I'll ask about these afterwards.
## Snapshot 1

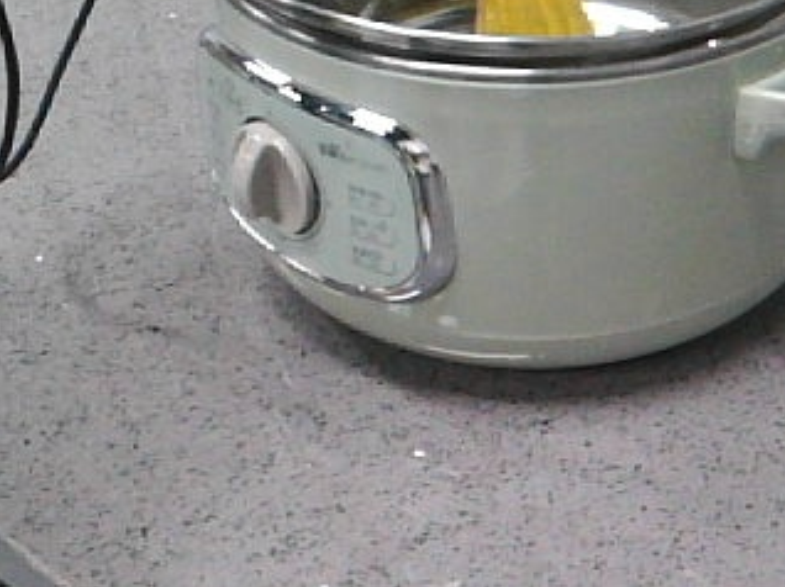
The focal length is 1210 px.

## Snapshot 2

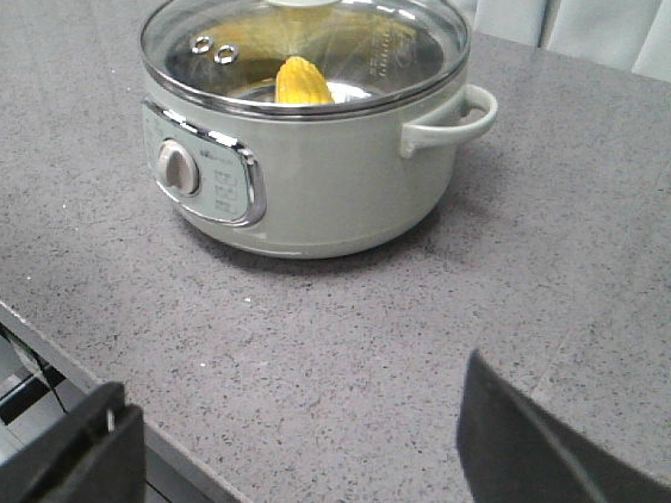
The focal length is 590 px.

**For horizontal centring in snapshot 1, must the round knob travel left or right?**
Right

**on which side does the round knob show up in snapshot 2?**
Left

